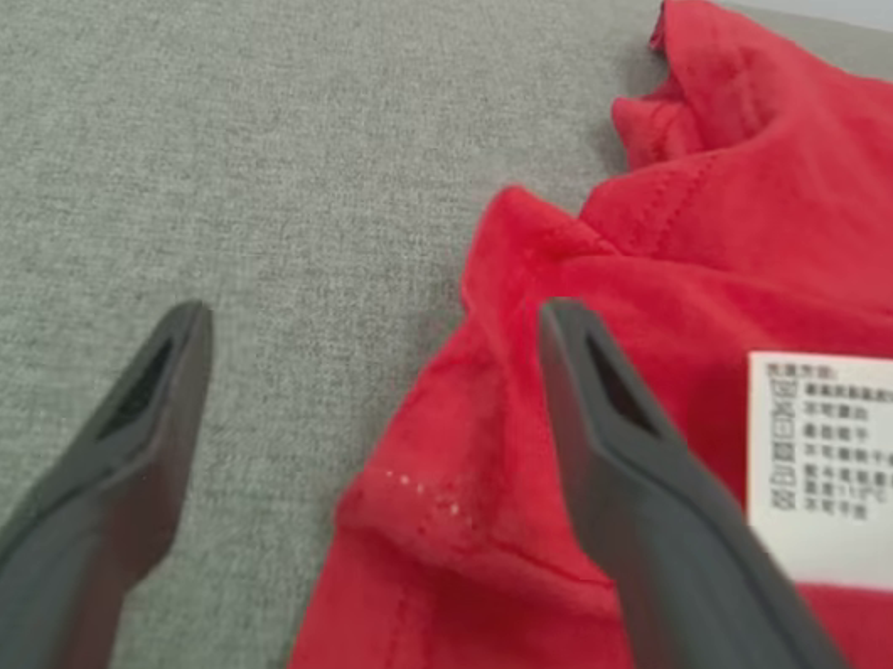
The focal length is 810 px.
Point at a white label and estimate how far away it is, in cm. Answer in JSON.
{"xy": [848, 467], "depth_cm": 11.1}
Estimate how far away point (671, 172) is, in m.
0.162
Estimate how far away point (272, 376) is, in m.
0.143
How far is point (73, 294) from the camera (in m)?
0.151
